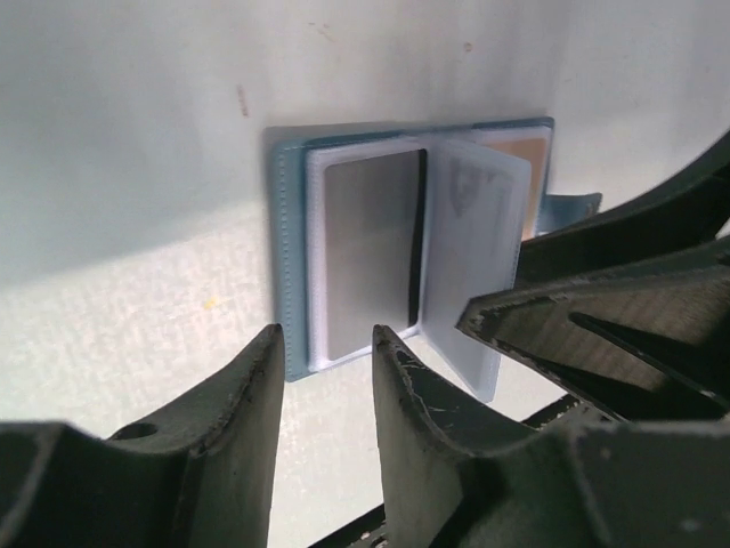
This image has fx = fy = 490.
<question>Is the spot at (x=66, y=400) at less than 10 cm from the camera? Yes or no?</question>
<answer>No</answer>
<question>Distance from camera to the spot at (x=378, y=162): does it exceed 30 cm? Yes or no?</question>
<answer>No</answer>
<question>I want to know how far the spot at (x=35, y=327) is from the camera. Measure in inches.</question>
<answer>Roughly 5.9 in.</answer>
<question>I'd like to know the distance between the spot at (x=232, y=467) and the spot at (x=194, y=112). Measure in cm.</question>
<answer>roughly 12.4 cm</answer>
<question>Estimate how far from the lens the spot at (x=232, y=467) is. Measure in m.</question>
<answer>Close to 0.069 m.</answer>
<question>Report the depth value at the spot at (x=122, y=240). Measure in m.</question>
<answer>Approximately 0.157 m.</answer>
